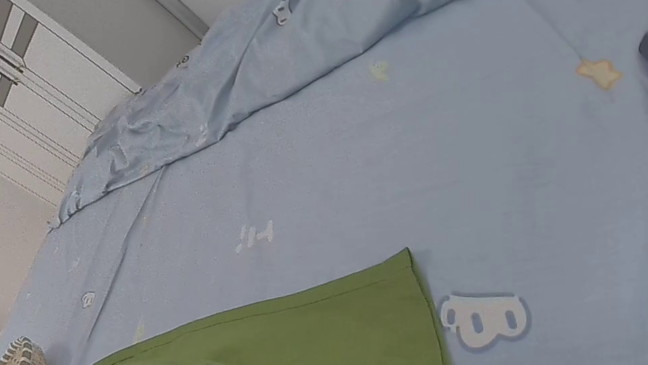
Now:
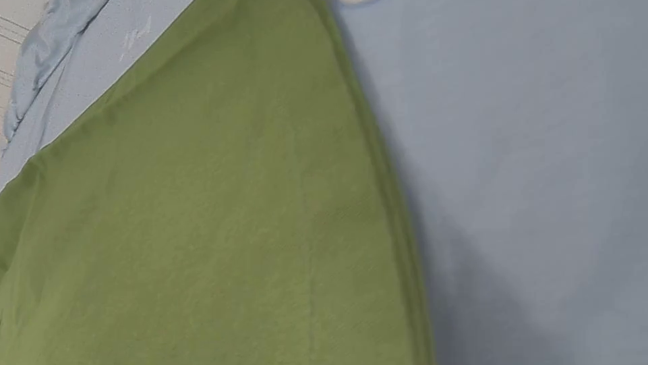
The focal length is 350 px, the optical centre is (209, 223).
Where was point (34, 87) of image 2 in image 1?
[104, 189]
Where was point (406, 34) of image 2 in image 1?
out of view
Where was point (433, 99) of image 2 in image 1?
out of view
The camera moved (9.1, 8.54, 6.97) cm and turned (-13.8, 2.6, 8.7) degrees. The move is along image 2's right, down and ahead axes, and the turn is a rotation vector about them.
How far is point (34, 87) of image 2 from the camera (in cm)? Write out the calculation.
In image 1: (104, 189)
Lens distortion: too large to triangulate
Depth ≈ 77.7 cm
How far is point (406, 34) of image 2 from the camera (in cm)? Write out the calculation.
In image 1: out of view, so can't triangulate
Depth ≈ 9.1 cm
